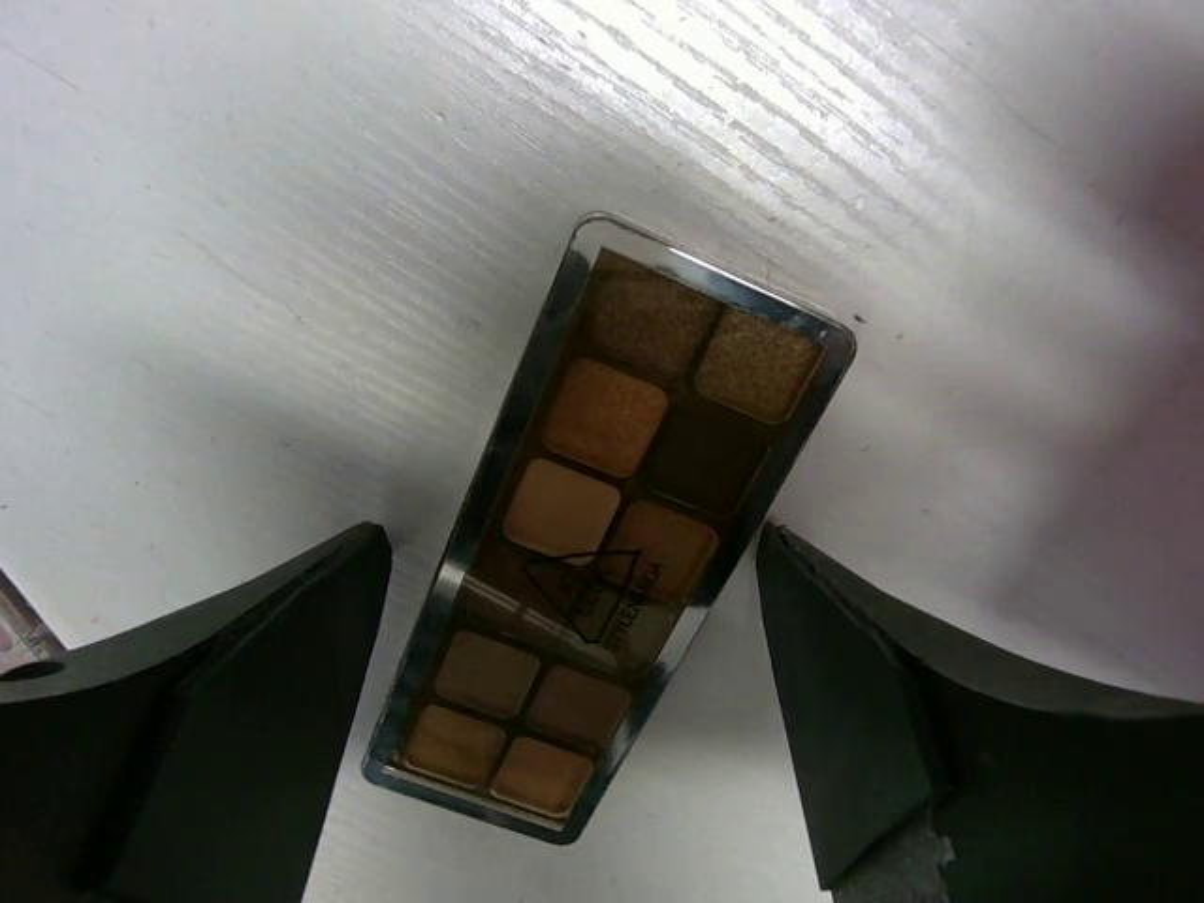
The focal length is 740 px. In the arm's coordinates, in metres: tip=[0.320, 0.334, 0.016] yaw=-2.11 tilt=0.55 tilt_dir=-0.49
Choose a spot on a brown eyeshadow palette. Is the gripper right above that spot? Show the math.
Brown eyeshadow palette: pixel (670, 390)
Spot straight below the gripper: (571, 544)
Error right in the picture ≈ 0.018 m
Error up in the picture ≈ 0.034 m
Picture right, in the arm's axes = (cos(yaw), sin(yaw)) = (cos(-2.11), sin(-2.11)) = (-0.513, -0.858)
Picture up, in the arm's axes = (-sin(yaw), cos(yaw)) = (0.858, -0.513)
Move = error right × picture right + error up × picture up = 0.018 × (-0.513, -0.858) + 0.034 × (0.858, -0.513) = (0.020, -0.033) m
New position = tip + move = (0.320, 0.334) + (0.020, -0.033) = (0.340, 0.301) m
Length of the move = √(0.020² + (-0.033)²) = 0.039 m
Lined up (within 0.02 m)? 0.039 ≥ 0.02, so no
